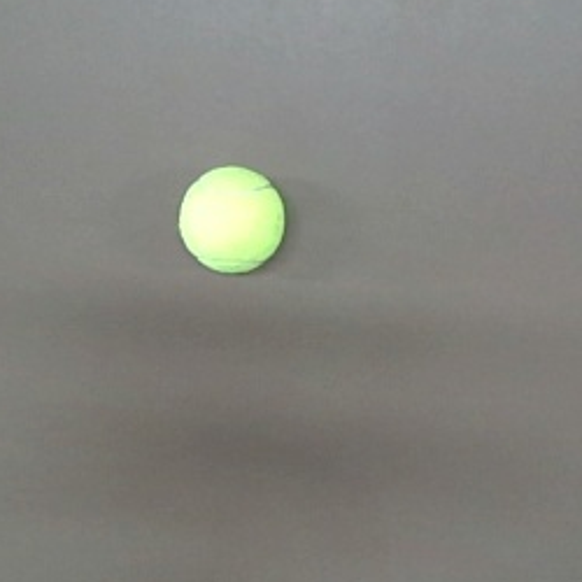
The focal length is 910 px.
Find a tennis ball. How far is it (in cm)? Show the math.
Location: (233, 203)
Opposite edges: (231, 166), (231, 273)
Span in the image = 273 − 166 = 107 px
Actual span ≈ 6.6 cm
Depth = focal length × actual span / span in the image = 910 × 6.6 / 107 = 56.1 cm
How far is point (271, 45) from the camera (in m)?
0.58
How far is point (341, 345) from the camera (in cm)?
61.5
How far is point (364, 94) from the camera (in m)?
0.58
